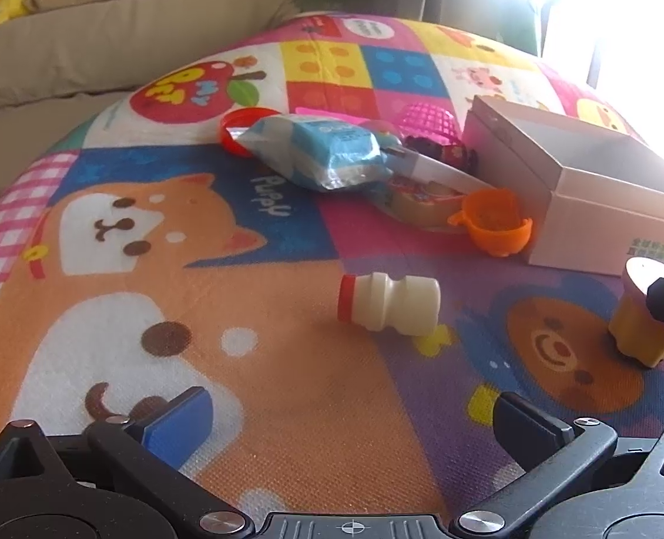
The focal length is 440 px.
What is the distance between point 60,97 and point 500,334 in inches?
49.76

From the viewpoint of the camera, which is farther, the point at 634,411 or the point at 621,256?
the point at 621,256

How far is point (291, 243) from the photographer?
0.852ft

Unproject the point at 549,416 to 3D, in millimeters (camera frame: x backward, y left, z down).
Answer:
(-101, -57, 39)

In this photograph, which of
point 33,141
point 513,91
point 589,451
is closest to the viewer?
point 589,451

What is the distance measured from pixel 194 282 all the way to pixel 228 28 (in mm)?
1064

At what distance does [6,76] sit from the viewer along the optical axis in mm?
918

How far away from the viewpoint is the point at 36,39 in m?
0.903

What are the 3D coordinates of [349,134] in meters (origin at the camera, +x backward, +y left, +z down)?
(-0.306, -0.012, -0.097)

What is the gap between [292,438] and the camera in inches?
5.75

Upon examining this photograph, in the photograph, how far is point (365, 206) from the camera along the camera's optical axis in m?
0.312

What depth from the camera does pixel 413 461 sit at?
14.0 cm

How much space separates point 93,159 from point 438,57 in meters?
0.445

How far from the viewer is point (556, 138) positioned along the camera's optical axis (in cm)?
40.2

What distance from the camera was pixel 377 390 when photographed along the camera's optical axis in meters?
0.168

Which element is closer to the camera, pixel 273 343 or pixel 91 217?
pixel 273 343

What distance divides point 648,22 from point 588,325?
2.683 m

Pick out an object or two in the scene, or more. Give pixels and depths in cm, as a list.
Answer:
- orange toy cup (494, 222): 26.9 cm
- small white bottle (389, 303): 19.1 cm
- blue packet (318, 151): 28.9 cm
